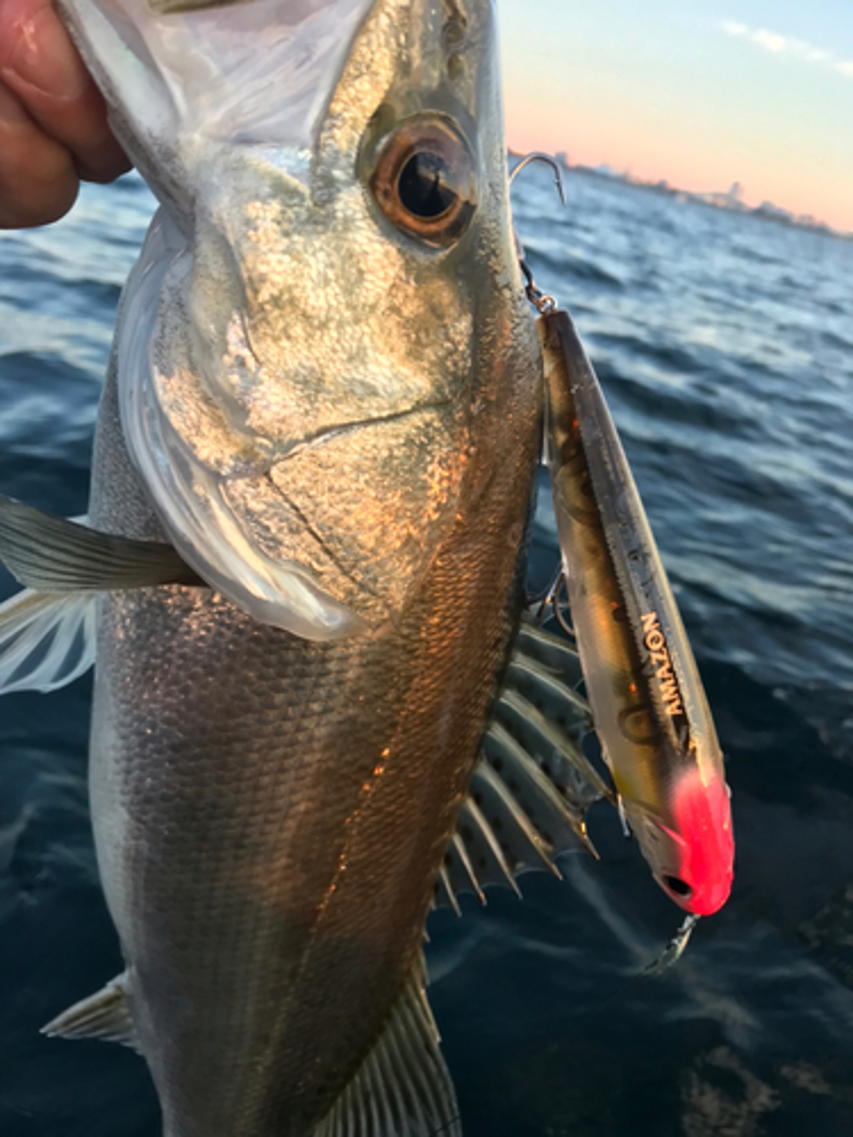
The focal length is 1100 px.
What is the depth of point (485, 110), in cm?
19.8
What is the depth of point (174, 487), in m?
0.20
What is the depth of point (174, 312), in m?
0.19
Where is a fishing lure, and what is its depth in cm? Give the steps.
Pixel: (631, 635)
Opposite edges: (522, 258), (704, 913)
Size in the image = sqrt((704 - 522)^2 + (913 - 258)^2) = 680 px
Actual size ≈ 12.5 cm
Distance from the camera = focal length * actual size / size in the image = 1100 * 12.5 / 680 = 20.2 cm
